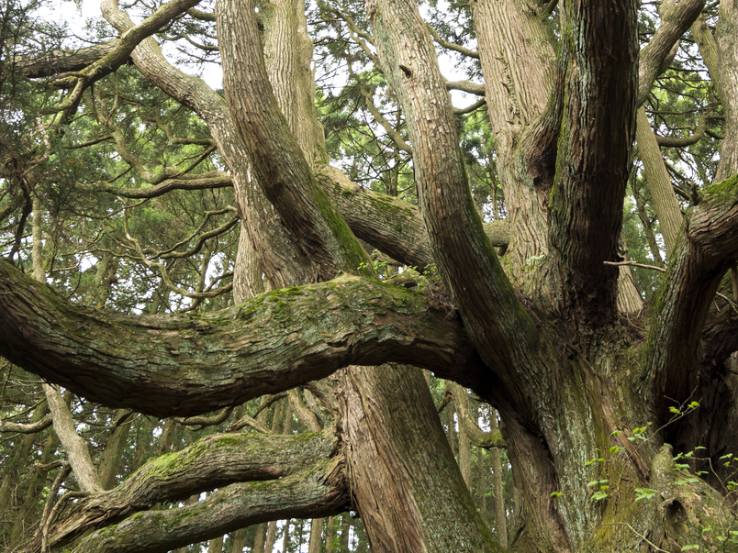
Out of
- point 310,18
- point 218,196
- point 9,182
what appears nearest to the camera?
point 9,182

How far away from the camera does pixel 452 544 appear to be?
12.6 ft

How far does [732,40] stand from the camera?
4.50 m

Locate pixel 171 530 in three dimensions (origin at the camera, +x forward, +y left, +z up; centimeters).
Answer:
(421, 97, -123)

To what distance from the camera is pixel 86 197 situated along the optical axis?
189 inches

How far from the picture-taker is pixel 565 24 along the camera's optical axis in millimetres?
3012

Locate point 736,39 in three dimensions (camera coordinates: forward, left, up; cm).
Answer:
(449, -223, 144)

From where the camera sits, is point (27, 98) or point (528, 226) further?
point (528, 226)

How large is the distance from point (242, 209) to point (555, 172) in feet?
5.98

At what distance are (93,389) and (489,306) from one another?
5.69 ft

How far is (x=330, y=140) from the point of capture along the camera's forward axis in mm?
9687

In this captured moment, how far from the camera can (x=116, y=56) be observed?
16.3 ft

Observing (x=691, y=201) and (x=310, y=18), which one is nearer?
(x=691, y=201)

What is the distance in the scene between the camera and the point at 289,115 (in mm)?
5013

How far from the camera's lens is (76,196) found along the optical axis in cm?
466

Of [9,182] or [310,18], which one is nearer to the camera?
[9,182]

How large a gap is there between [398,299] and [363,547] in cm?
1853

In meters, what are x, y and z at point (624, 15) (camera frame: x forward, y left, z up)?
(2.87, -0.99, 1.01)

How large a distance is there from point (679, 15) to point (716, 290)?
2.28 meters

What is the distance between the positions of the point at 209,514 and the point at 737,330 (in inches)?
109

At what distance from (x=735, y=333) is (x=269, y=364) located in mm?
2217

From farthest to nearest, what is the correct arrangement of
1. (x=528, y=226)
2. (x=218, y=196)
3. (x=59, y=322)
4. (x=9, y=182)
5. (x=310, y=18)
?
(x=218, y=196) → (x=310, y=18) → (x=528, y=226) → (x=9, y=182) → (x=59, y=322)

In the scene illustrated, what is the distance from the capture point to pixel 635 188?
31.7ft
